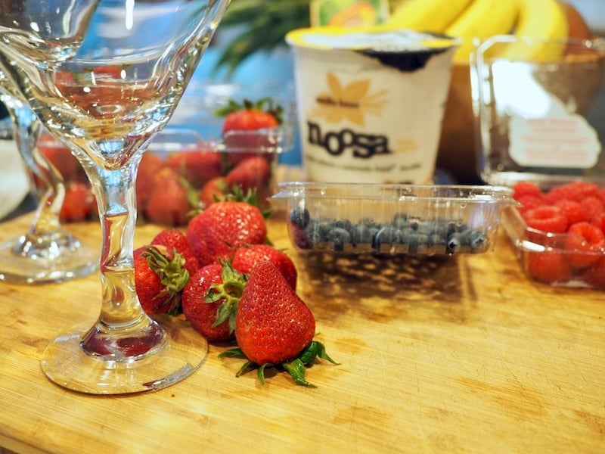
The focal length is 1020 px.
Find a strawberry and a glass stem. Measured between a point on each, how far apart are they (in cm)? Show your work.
Strawberry: pixel (274, 327), depth ≈ 46.8 cm
Glass stem: pixel (119, 270), depth ≈ 47.8 cm
Gap across the image ≈ 7.7 cm
Depth gap = 47.8 - 46.8 = 1.0 cm
Distance = √(gap across the image² + depth gap²) = √(7.7² + 1.0²) = 7.8 cm
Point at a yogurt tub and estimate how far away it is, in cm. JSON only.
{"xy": [370, 102], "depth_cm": 63.2}
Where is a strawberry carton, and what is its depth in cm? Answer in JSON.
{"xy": [186, 170], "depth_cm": 65.1}
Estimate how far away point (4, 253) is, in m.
0.604
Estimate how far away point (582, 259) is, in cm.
55.8
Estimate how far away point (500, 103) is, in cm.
69.4
